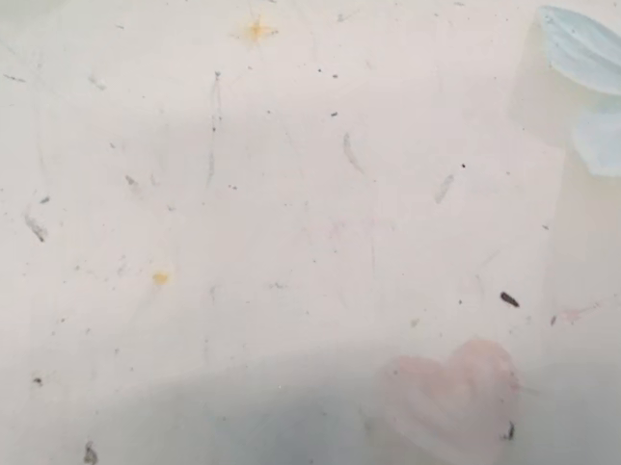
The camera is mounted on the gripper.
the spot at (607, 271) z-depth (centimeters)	18.7
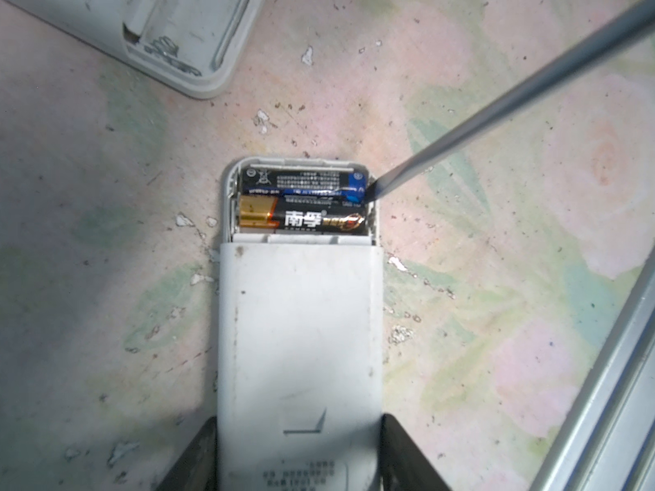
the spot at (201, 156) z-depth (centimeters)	9.7
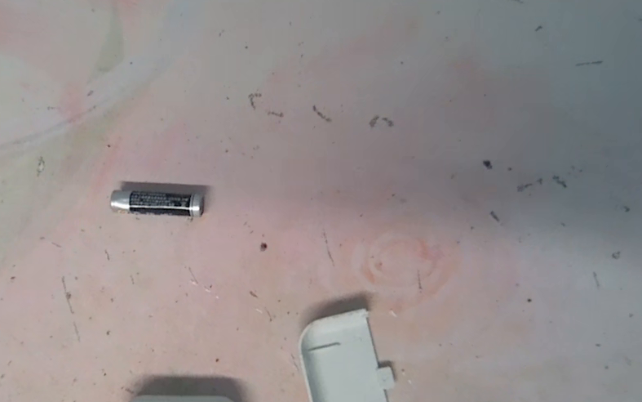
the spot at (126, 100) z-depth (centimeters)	26.2
